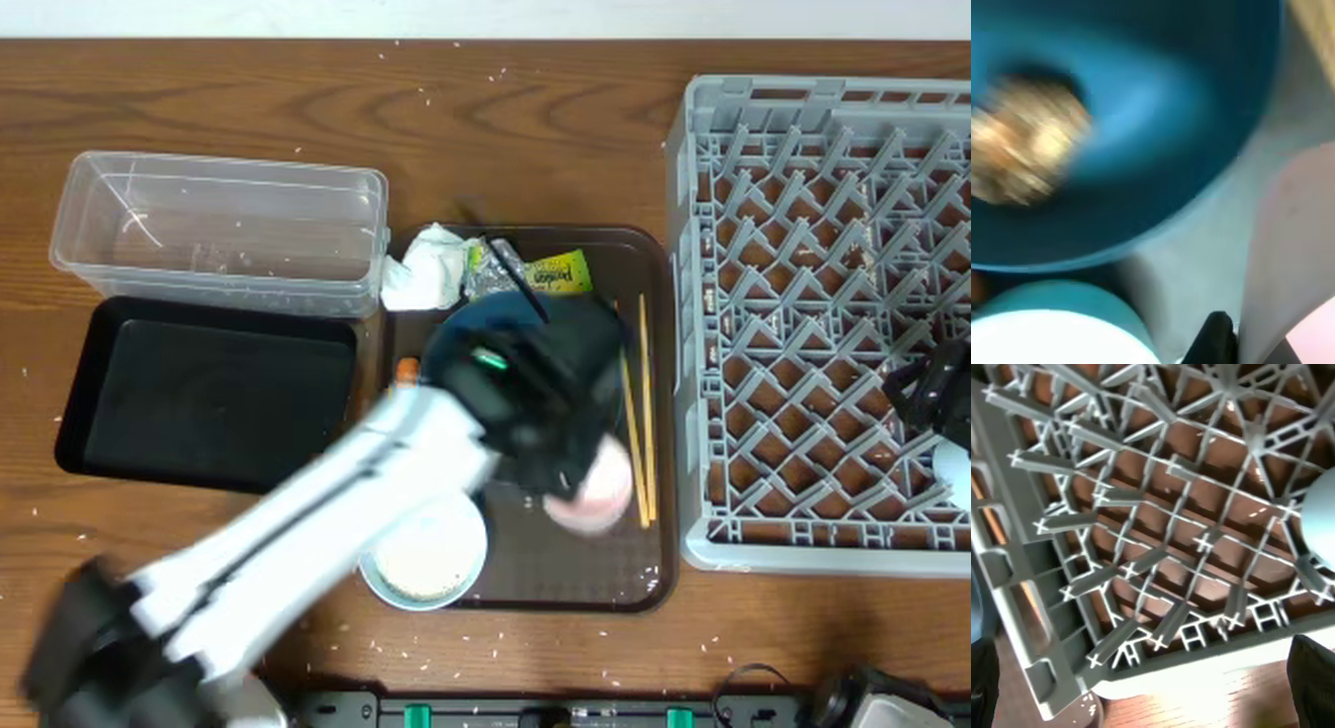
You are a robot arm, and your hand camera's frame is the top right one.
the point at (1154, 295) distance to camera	24.3 centimetres
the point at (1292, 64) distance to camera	20.5 centimetres
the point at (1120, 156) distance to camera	21.2 centimetres
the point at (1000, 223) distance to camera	19.9 centimetres
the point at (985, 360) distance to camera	19.9 centimetres
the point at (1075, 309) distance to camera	19.4 centimetres
